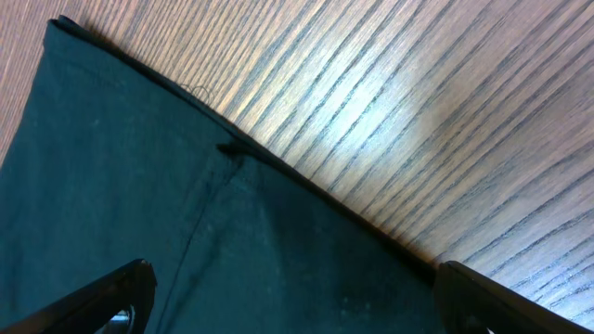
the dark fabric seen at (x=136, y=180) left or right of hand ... Left
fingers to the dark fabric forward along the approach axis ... 101 millimetres
